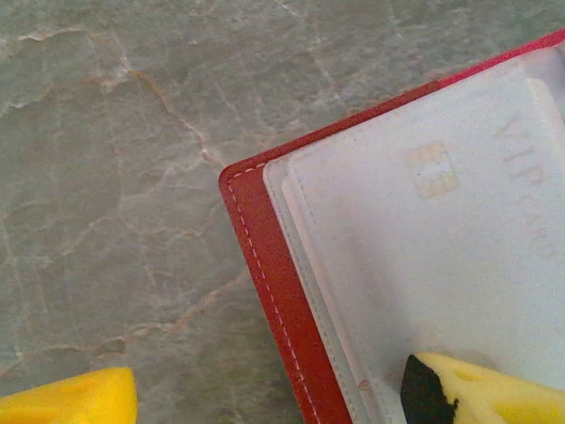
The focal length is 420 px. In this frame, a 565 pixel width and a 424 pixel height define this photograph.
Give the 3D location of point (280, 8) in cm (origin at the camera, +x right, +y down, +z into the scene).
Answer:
(-0.1, -5.5, 11.5)

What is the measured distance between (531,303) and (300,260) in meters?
0.050

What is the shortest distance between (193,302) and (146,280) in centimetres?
1.6

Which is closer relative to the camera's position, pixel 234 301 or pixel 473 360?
pixel 473 360

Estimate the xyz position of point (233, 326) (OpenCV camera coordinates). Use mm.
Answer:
(-13, 31, 113)

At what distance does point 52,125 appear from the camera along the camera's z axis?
0.127m

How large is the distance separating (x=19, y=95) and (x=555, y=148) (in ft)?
0.488

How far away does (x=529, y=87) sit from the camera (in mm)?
92

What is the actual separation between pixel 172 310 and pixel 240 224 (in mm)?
33

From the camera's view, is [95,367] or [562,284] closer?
[562,284]

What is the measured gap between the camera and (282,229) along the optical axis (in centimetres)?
10.1

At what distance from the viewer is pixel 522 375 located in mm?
90

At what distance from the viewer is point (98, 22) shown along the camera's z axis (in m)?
0.126

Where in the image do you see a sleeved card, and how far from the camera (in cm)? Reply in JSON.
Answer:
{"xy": [461, 209], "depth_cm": 9.2}

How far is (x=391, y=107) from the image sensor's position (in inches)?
4.21

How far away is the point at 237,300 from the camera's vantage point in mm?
113

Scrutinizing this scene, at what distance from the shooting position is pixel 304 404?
4.12 inches
